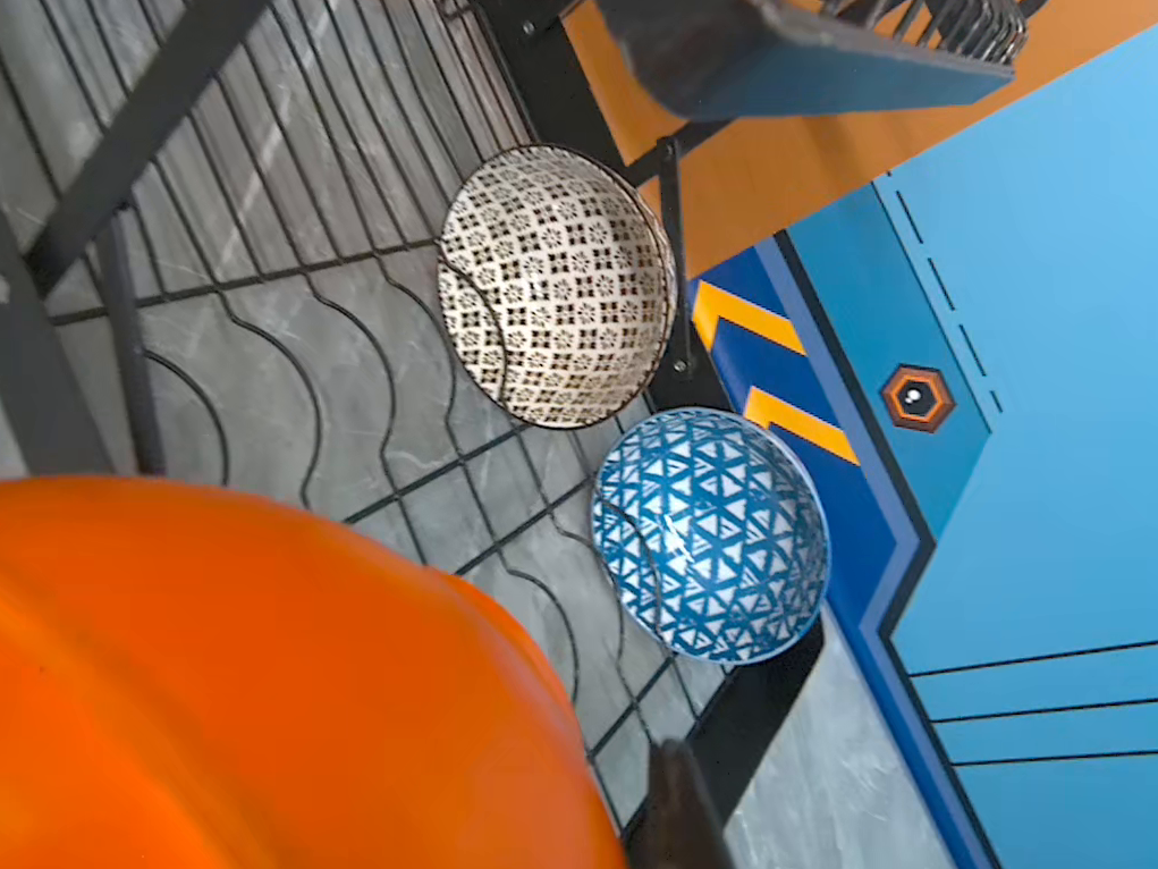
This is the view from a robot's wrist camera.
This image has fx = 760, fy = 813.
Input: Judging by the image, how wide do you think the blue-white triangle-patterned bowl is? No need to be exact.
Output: 0.11 metres, roughly.
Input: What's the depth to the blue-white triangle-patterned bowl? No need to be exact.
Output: The depth is 0.41 metres.
